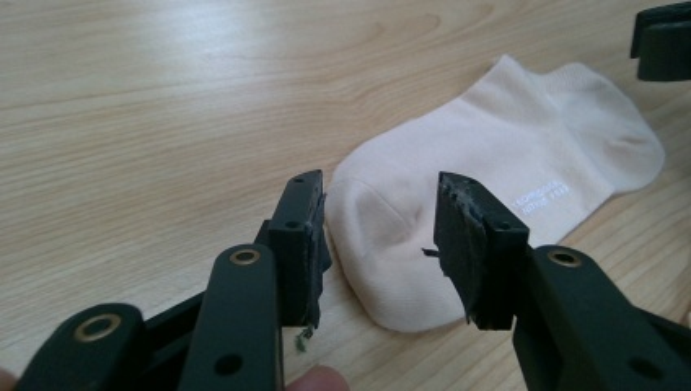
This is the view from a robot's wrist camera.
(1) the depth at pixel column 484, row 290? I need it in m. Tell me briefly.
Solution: Pixel column 484, row 290 sits 0.075 m from the camera.
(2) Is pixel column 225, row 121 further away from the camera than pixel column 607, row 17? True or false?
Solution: False.
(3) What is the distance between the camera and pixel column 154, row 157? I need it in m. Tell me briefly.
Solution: Pixel column 154, row 157 is at a depth of 0.130 m.
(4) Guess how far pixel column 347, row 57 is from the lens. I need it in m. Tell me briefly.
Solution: The distance from the camera to pixel column 347, row 57 is 0.180 m.
